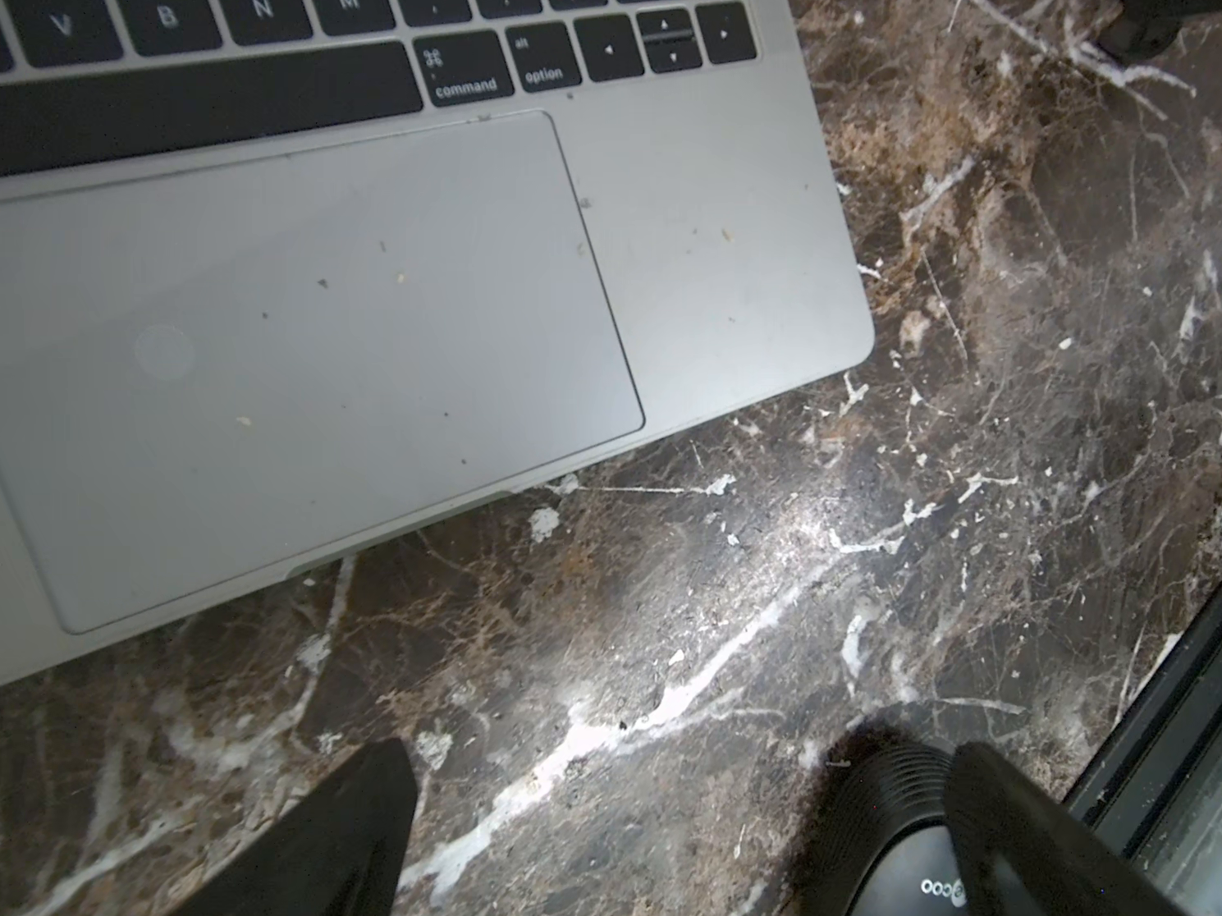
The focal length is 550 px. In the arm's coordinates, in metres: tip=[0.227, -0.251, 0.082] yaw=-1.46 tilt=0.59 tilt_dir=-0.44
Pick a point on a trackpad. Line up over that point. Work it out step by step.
Trackpad: pixel (263, 352)
Where the gripper would land: (595, 648)
Gap right in the image ≈ -0.080 m
Gap up in the image ≈ 0.075 m
Image right, in the arm's axes = (cos(yaw), sin(yaw)) = (cos(-1.46), sin(-1.46)) = (0.111, -0.994)
Image up, in the arm's axes = (-sin(yaw), cos(yaw)) = (0.994, 0.111)
Move = gap right · image right + gap up · image up = -0.080 · (0.111, -0.994) + 0.075 · (0.994, 0.111) = (0.066, 0.088) m
New position = tip + move = (0.227, -0.251) + (0.066, 0.088) = (0.293, -0.163) m
Distance to move = √(0.066² + 0.088²) = 0.110 m
Already lined up (within 0.02 m)? 0.110 ≥ 0.02, so no
